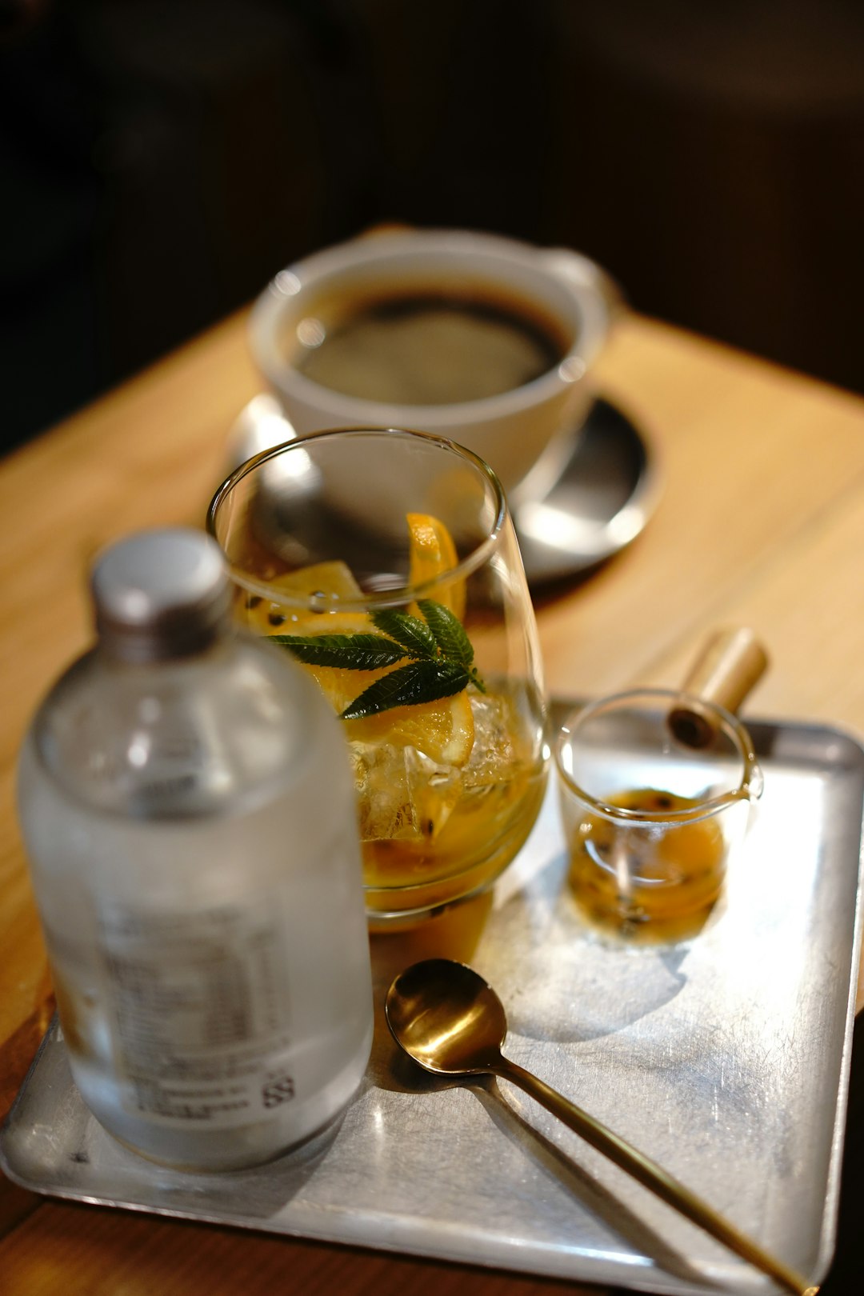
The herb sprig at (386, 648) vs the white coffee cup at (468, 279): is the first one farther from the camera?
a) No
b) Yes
a)
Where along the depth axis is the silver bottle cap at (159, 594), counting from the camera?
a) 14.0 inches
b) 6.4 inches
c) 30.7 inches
a)
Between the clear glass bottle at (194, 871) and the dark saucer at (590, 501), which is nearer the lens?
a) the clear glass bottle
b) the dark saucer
a)
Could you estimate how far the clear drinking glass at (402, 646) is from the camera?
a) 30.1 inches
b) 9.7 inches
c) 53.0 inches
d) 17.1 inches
d)
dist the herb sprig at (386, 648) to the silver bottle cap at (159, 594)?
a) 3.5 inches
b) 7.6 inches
a)
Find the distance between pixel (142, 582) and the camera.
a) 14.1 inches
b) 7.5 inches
a)
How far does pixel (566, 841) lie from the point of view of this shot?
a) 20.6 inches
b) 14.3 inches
a)
